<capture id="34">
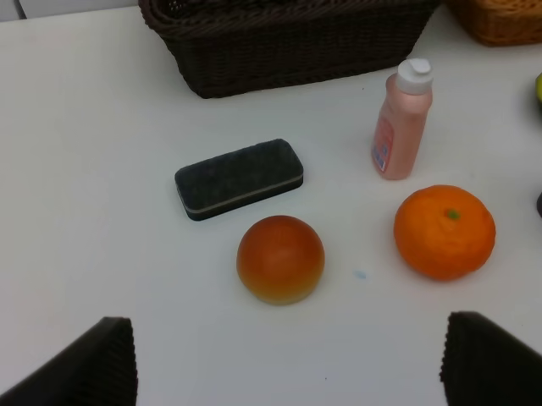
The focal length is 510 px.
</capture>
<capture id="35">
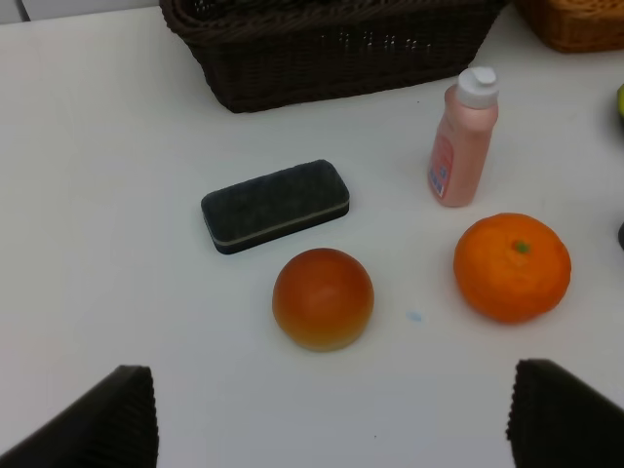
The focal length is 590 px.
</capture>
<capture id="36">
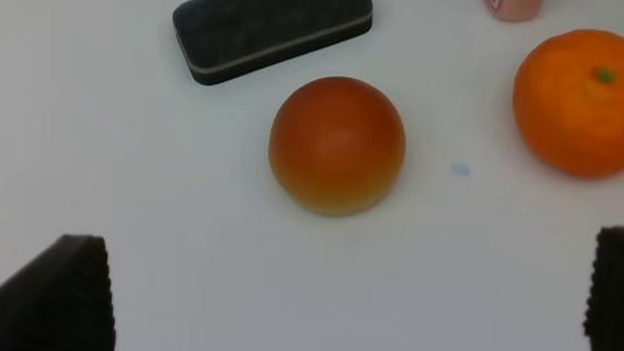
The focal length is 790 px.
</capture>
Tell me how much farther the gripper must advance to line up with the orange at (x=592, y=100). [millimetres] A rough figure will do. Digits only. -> 214
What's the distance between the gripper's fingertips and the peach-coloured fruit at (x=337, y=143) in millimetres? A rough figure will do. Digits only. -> 214
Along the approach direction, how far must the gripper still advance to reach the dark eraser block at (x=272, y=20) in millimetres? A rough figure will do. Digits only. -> 292
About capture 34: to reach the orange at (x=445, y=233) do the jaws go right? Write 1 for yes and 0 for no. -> 1
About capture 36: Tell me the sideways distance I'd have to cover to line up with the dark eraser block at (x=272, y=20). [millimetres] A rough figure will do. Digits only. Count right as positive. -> -31
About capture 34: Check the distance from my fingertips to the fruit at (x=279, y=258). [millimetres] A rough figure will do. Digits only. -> 215
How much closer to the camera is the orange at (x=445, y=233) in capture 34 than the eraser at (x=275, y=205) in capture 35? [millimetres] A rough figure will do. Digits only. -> 69
